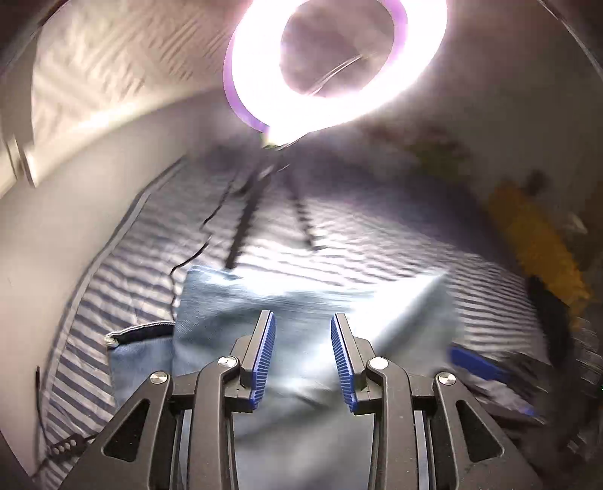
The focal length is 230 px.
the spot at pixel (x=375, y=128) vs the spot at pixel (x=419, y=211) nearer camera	the spot at pixel (x=419, y=211)
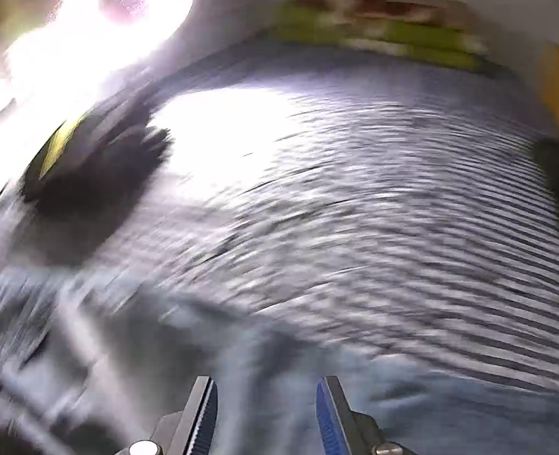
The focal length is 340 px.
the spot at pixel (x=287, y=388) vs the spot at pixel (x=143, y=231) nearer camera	the spot at pixel (x=287, y=388)
